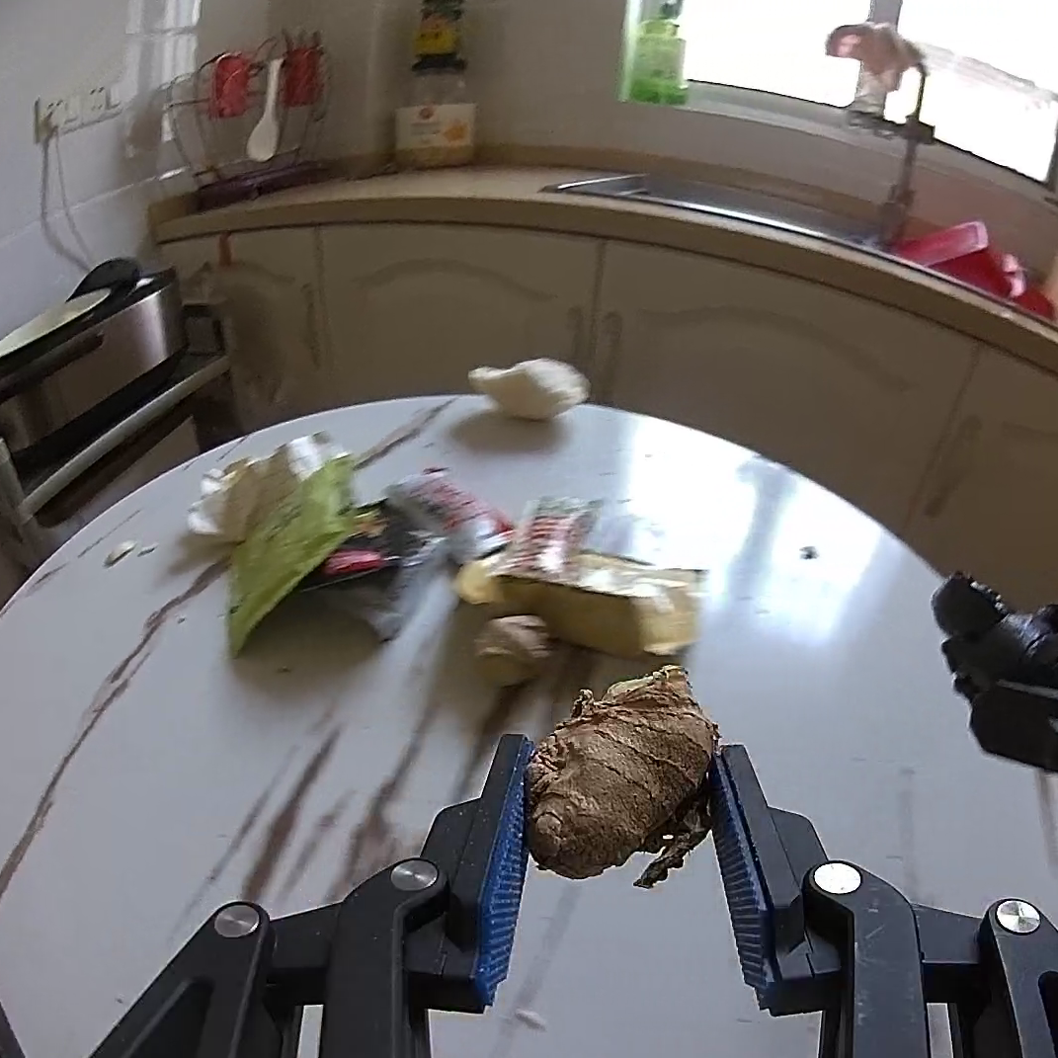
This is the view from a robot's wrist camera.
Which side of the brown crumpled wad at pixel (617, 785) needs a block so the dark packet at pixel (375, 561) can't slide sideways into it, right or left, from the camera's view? Left
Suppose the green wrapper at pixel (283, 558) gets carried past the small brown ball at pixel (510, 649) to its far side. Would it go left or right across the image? Right
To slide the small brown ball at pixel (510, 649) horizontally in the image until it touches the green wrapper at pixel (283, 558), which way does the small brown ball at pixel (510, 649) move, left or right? Left
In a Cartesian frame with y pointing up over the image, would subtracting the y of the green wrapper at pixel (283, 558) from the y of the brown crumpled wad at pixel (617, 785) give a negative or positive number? Negative
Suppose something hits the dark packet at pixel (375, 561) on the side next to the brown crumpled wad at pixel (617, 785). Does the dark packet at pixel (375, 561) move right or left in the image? Left
